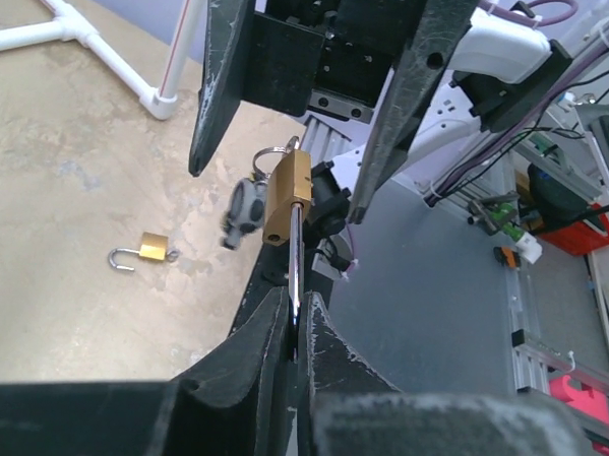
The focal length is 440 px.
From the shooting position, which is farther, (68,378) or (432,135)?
(432,135)

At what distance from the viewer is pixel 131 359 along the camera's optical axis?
50.1cm

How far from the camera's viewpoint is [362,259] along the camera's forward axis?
29.22 inches

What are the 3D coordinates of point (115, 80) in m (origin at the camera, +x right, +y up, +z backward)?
(-0.302, 0.236, -0.704)

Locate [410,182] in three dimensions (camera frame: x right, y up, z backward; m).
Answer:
(0.226, 0.098, -0.925)

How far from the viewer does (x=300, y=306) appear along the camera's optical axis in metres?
0.13

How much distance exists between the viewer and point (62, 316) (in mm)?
491

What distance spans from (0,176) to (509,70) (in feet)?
1.99

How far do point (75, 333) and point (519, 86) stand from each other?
0.57 m

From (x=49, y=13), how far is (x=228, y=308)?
1.855 feet

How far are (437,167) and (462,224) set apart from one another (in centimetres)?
14.2

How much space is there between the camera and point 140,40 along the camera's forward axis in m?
0.78

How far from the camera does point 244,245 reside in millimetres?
656

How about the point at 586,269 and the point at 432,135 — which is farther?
the point at 586,269

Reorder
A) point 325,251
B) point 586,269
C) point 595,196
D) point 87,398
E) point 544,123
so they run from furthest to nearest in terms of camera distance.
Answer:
point 586,269, point 595,196, point 544,123, point 325,251, point 87,398

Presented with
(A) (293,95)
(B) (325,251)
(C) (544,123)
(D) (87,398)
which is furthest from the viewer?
(C) (544,123)

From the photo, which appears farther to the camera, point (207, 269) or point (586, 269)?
point (586, 269)

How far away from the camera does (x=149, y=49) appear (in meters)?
0.78

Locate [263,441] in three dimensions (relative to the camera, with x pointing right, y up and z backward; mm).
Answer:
(-7, -36, -73)

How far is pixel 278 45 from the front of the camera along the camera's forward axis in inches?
8.87

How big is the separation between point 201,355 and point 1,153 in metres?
0.36

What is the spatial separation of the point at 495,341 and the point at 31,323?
0.73 meters

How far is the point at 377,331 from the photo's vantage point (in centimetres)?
67.6
